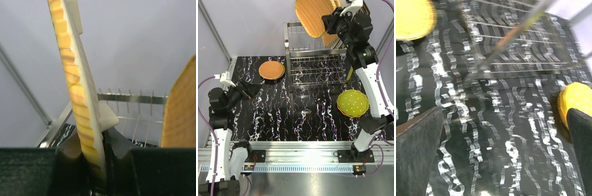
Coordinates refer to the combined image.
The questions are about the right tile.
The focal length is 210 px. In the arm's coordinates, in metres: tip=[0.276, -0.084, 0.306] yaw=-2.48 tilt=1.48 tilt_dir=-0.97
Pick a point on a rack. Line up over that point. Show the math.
Rack: at (513, 32)
Spot straight below the gripper: (401, 176)
Offset right in the image ~ 0.074 m
Offset up in the image ~ 0.207 m
Image right, in the arm's axes = (cos(yaw), sin(yaw)) = (cos(-2.48), sin(-2.48)) = (-0.789, -0.614)
Image up, in the arm's axes = (-sin(yaw), cos(yaw)) = (0.614, -0.789)
Move = offset right * image right + offset up * image up = 0.074 * (-0.789, -0.614) + 0.207 * (0.614, -0.789) = (0.069, -0.209) m
Target = tip + move = (0.276, -0.084) + (0.069, -0.209) = (0.345, -0.293) m
Length of the move = sqrt(0.069**2 + (-0.209)**2) = 0.220 m
Lined up to begin with (within 0.02 m)? 0.220 >= 0.02, so no
